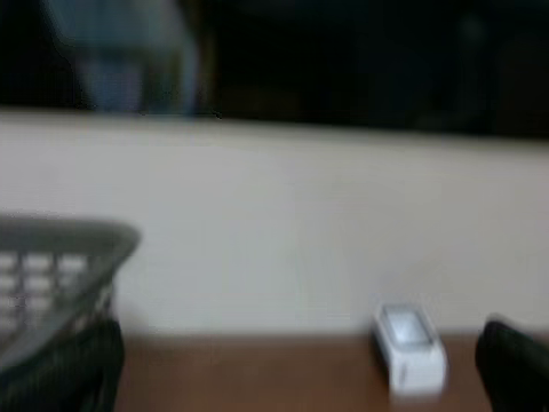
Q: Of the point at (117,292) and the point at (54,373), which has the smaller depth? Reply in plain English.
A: Pretty sure it's the point at (54,373).
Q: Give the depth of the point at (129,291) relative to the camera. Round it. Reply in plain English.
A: Maybe 0.65 m.
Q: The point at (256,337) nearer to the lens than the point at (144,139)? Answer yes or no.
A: no
